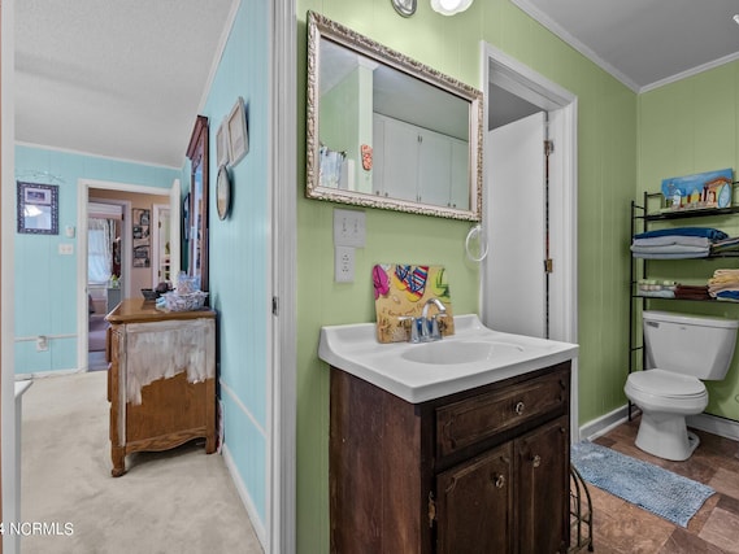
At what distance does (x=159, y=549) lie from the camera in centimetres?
145

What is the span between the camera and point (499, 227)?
2.50m

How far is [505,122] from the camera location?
10.5ft

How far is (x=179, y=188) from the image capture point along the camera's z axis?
13.7 ft

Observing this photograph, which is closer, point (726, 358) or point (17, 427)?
point (17, 427)

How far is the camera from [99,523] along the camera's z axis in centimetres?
159

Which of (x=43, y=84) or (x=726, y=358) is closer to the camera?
(x=726, y=358)

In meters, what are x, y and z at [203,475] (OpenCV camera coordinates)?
(-0.93, 1.11, 2.00)

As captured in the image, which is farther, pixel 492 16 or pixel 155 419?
pixel 155 419

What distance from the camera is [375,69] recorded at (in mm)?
1361

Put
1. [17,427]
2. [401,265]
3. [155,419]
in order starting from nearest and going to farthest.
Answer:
1. [17,427]
2. [401,265]
3. [155,419]

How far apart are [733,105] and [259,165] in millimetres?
3024

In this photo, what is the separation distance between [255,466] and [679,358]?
8.69 ft

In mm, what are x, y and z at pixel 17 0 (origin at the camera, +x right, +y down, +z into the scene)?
(-1776, -1396, 1817)

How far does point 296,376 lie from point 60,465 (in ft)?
6.23

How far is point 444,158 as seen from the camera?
61.8 inches

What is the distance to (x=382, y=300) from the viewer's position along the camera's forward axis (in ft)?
4.48

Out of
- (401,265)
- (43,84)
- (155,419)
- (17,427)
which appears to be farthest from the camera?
(43,84)

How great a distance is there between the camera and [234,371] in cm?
197

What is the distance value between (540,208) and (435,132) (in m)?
1.08

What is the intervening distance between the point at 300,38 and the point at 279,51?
0.09 m

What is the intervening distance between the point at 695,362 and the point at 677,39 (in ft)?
6.55

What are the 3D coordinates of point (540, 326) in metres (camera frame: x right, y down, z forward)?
(1.09, 0.31, 2.25)
